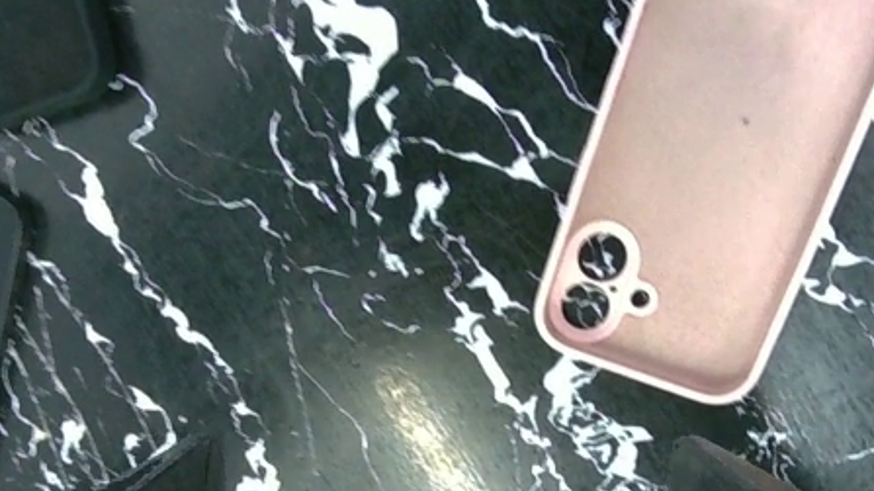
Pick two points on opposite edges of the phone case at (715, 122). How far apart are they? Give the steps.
Real span ≈ 7.6 cm
Endpoints: (607, 86), (850, 167)
Apparent span = sqrt((850 - 607)^2 + (167 - 86)^2) = 256 px
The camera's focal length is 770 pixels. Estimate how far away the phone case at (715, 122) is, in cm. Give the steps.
Depth = focal length * real span / apparent span = 770 * 7.6 / 256 = 22.9 cm
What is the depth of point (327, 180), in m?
0.277
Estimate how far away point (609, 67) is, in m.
0.245
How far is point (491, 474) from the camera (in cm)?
28.6
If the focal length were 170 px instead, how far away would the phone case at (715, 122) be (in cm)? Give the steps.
Depth = focal length * real span / apparent span = 170 * 7.6 / 256 = 5.0 cm
